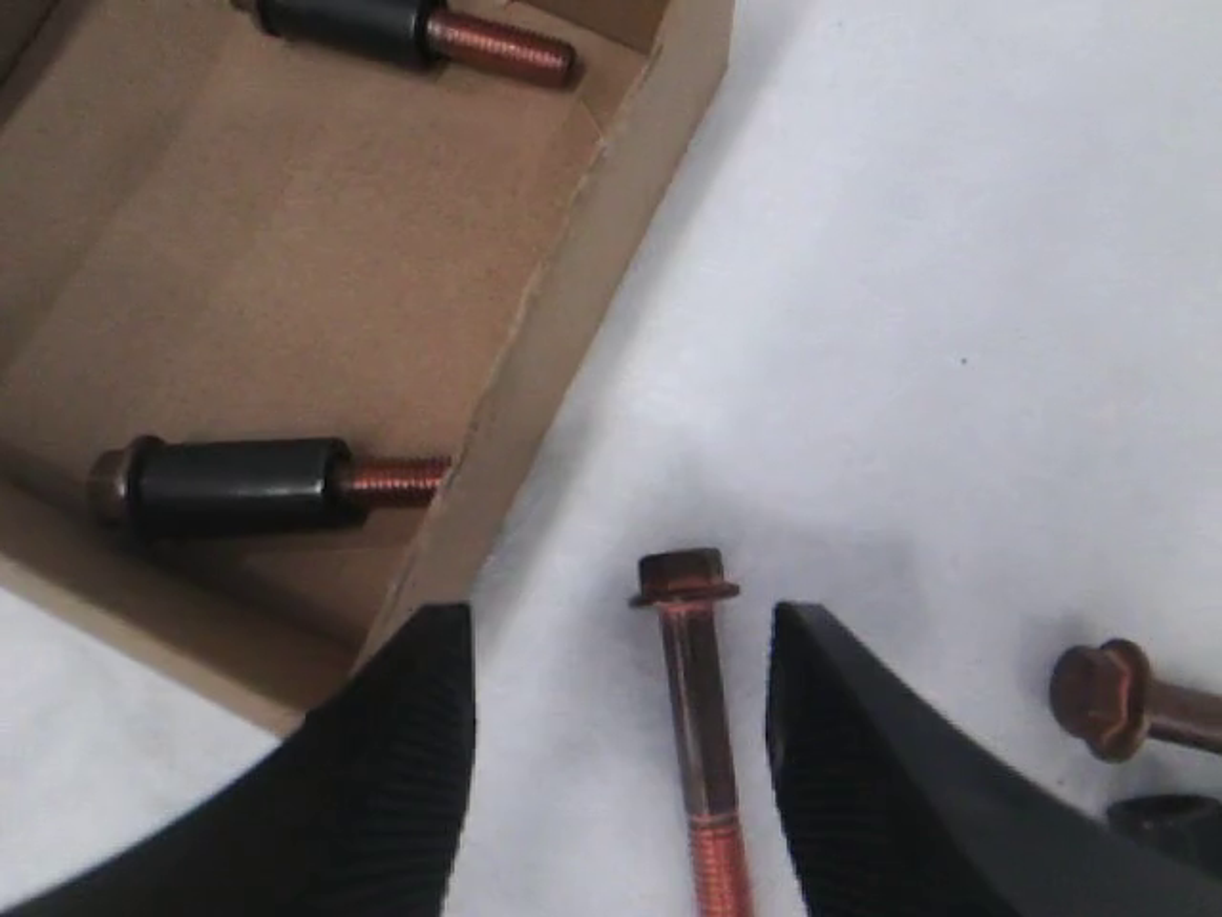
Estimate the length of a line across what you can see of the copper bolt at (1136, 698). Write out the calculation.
Real size ≈ 1.7 cm
Edges: (1136, 644), (1136, 753)
Apparent size = 753 - 644 = 109 px
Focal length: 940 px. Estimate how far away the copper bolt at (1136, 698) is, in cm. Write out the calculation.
Distance = focal length * real size / apparent size = 940 * 1.7 / 109 = 14.7 cm
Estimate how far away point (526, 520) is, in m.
0.18
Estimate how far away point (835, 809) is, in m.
0.09
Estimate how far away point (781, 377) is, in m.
0.19
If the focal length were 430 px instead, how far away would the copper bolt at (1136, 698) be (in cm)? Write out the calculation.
Distance = focal length * real size / apparent size = 430 * 1.7 / 109 = 6.7 cm
